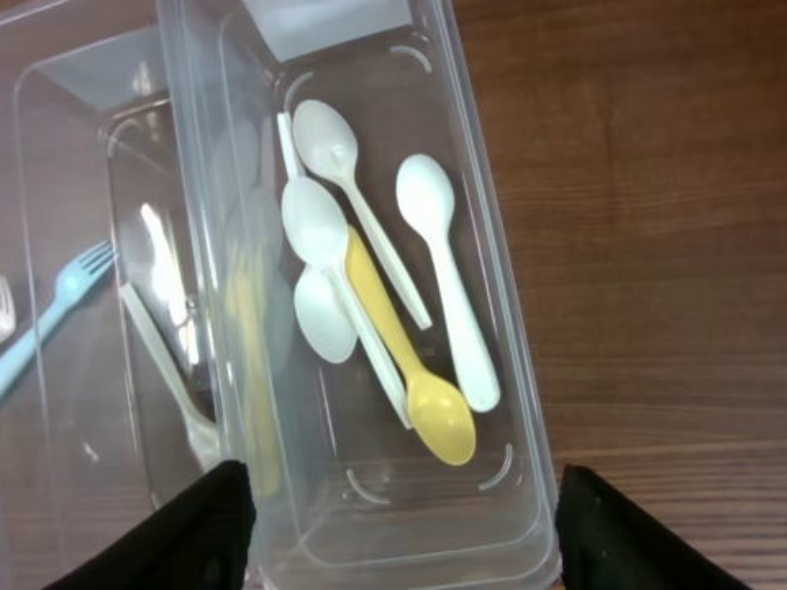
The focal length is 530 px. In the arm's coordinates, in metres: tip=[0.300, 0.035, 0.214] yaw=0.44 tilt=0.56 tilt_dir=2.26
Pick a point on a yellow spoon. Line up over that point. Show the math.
Yellow spoon: pixel (438, 412)
Where the gripper would land: (462, 395)
Error right in the picture ≈ -0.013 m
Error up in the picture ≈ -0.009 m
Picture right, in the arm's axes = (cos(yaw), sin(yaw)) = (cos(0.44), sin(0.44)) = (0.905, 0.426)
Picture up, in the arm's axes = (-sin(yaw), cos(yaw)) = (-0.426, 0.905)
Move = error right × picture right + error up × picture up = -0.013 × (0.905, 0.426) + (-0.009) × (-0.426, 0.905) = (-0.008, -0.014) m
New position = tip + move = (0.300, 0.035) + (-0.008, -0.014) = (0.292, 0.021) m
Distance to move = √((-0.008)² + (-0.014)²) = 0.016 m
Lined up to begin with (within 0.02 m)? 0.016 < 0.02, so yes
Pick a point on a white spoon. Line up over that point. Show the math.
White spoon: pixel (425, 187)
Where the gripper would land: (462, 395)
Error right in the picture ≈ -0.021 m
Error up in the picture ≈ 0.120 m
Picture right, in the arm's axes = (cos(yaw), sin(yaw)) = (cos(0.44), sin(0.44)) = (0.905, 0.426)
Picture up, in the arm's axes = (-sin(yaw), cos(yaw)) = (-0.426, 0.905)
Move = error right × picture right + error up × picture up = -0.021 × (0.905, 0.426) + 0.120 × (-0.426, 0.905) = (-0.070, 0.100) m
New position = tip + move = (0.300, 0.035) + (-0.070, 0.100) = (0.230, 0.135) m
Distance to move = √((-0.070)² + 0.100²) = 0.122 m
Lined up to begin with (within 0.02 m)? 0.122 ≥ 0.02, so no
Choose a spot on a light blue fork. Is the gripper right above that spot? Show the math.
Light blue fork: pixel (86, 271)
Where the gripper would land: (462, 395)
Error right in the picture ≈ -0.262 m
Error up in the picture ≈ 0.079 m
Picture right, in the arm's axes = (cos(yaw), sin(yaw)) = (cos(0.44), sin(0.44)) = (0.905, 0.426)
Picture up, in the arm's axes = (-sin(yaw), cos(yaw)) = (-0.426, 0.905)
Move = error right × picture right + error up × picture up = -0.262 × (0.905, 0.426) + 0.079 × (-0.426, 0.905) = (-0.271, -0.040) m
New position = tip + move = (0.300, 0.035) + (-0.271, -0.040) = (0.029, -0.005) m
Distance to move = √((-0.271)² + (-0.040)²) = 0.274 m
Lined up (within 0.02 m)? 0.274 ≥ 0.02, so no
